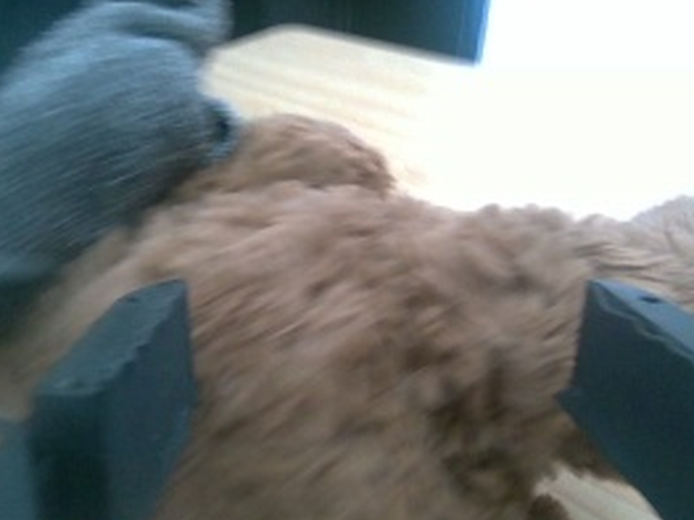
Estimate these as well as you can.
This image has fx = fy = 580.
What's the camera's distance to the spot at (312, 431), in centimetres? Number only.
9.9

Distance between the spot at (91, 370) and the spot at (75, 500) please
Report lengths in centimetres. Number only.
1.5

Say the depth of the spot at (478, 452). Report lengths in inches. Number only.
4.7

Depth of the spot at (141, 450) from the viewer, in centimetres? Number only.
7.1

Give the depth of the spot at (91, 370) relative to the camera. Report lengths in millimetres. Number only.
66

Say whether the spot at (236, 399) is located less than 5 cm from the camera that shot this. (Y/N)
N.

